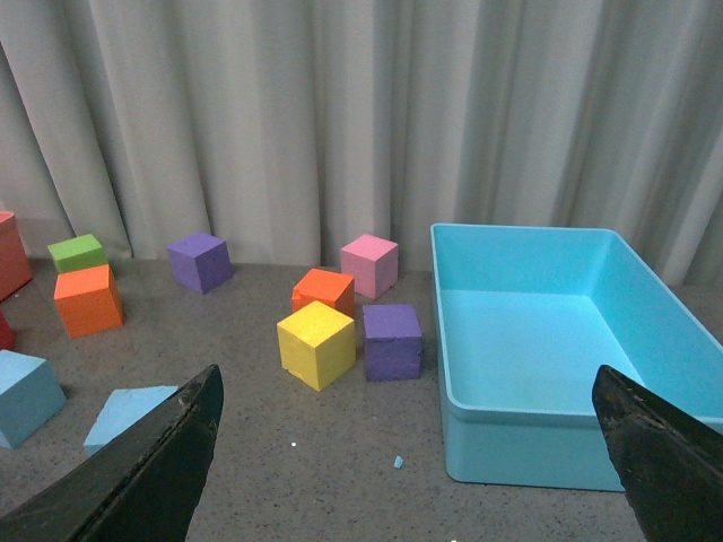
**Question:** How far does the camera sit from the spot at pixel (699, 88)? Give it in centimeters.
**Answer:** 59.1 cm

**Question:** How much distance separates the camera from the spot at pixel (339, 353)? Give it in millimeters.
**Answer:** 481 mm

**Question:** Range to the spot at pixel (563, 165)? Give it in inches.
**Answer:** 24.5 in

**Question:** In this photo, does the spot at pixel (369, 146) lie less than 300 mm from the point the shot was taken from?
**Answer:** no

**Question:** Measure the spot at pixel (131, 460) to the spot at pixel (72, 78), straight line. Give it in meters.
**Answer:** 0.691 m

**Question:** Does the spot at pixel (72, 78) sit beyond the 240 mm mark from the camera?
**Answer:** yes

